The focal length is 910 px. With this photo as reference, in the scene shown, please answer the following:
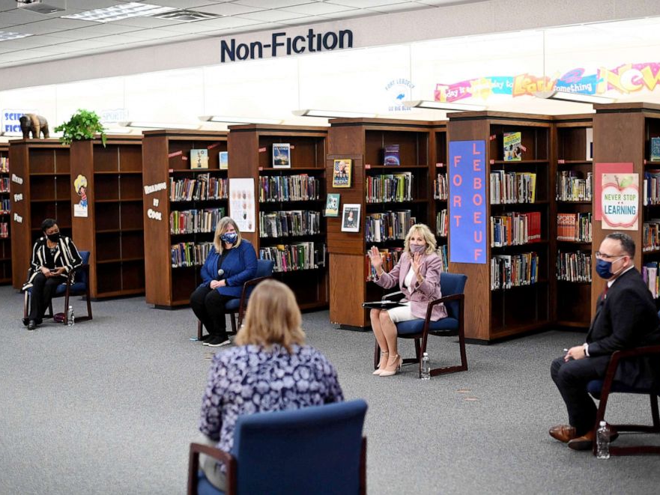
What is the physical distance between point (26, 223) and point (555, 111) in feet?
24.9

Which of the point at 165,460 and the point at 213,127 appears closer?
the point at 165,460

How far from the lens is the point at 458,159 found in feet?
28.6

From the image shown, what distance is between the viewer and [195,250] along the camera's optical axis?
11700mm

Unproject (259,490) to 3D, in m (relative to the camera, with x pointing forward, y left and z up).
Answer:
(3.36, 0.26, -0.90)

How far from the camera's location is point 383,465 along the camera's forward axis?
527 centimetres

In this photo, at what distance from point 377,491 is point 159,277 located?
7155 mm

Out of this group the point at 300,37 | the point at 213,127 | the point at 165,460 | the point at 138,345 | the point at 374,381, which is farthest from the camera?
the point at 213,127

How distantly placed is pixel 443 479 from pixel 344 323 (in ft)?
16.1

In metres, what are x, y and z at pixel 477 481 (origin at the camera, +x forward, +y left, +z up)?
(4.94, -0.80, -1.27)

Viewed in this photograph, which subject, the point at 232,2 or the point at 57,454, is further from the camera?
the point at 232,2

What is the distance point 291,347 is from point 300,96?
9.55 metres

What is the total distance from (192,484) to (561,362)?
2.79m

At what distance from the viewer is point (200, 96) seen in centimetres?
1425

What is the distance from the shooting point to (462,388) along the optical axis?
714cm

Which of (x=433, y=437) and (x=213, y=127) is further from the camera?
(x=213, y=127)

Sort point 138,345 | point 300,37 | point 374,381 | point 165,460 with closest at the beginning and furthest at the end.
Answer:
point 165,460, point 374,381, point 138,345, point 300,37

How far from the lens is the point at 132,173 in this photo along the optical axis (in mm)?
12813

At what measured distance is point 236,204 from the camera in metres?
10.6

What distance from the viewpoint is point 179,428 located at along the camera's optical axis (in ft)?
20.0

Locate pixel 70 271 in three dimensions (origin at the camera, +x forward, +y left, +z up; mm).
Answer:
(10415, 2956, -273)

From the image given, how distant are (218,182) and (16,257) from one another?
3.76 metres

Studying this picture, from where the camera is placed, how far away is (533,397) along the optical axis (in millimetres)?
6800
